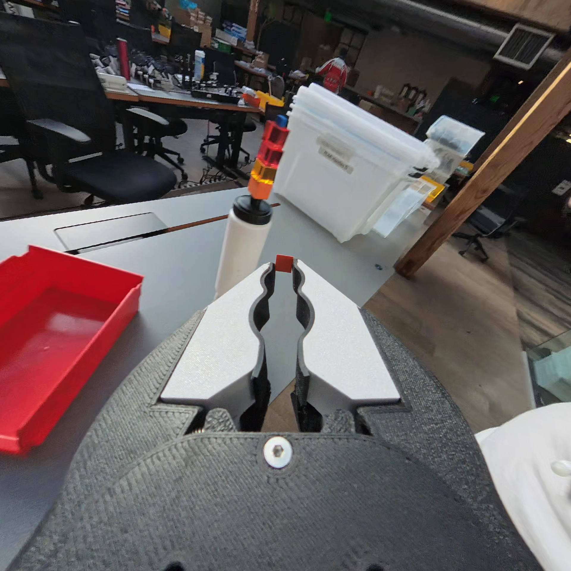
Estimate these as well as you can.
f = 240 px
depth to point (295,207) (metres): 1.14
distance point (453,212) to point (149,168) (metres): 2.36
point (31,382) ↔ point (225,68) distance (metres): 3.63
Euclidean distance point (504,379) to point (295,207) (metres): 2.20
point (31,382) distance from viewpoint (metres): 0.39
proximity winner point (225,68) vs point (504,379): point (504,379)
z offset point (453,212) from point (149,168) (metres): 0.58
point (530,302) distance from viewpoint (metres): 3.13
